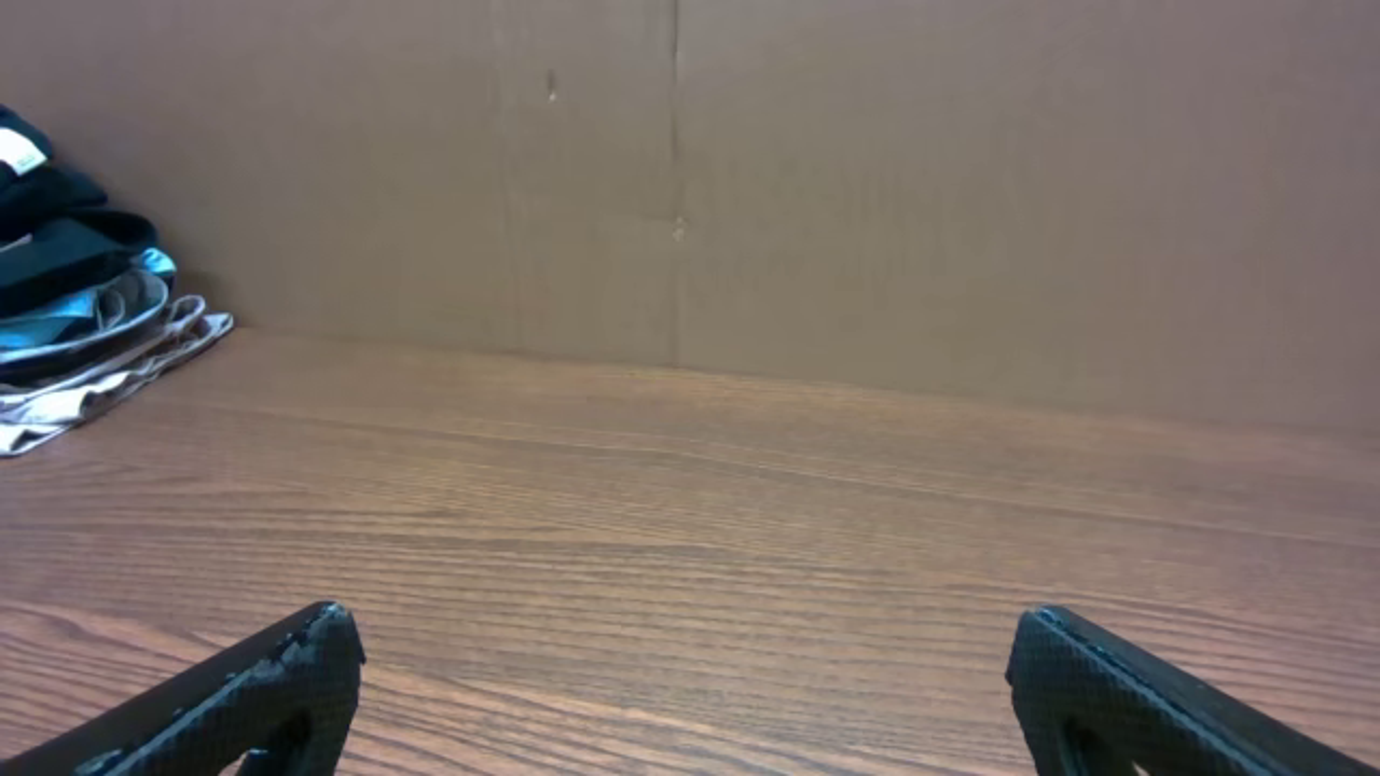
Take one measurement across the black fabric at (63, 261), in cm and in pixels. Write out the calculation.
True size ~ 6.0 cm
Endpoints: (49, 222), (75, 293)
Size in pixels = sqrt((75 - 49)**2 + (293 - 222)**2) = 76 px
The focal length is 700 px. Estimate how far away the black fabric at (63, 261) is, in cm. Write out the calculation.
Depth = focal length * true size / size in pixels = 700 * 6.0 / 76 = 55.3 cm
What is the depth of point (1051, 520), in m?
0.447
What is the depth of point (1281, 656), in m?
0.346
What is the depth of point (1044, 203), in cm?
53.3
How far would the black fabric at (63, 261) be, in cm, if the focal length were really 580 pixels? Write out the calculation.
Depth = focal length * true size / size in pixels = 580 * 6.0 / 76 = 45.8 cm
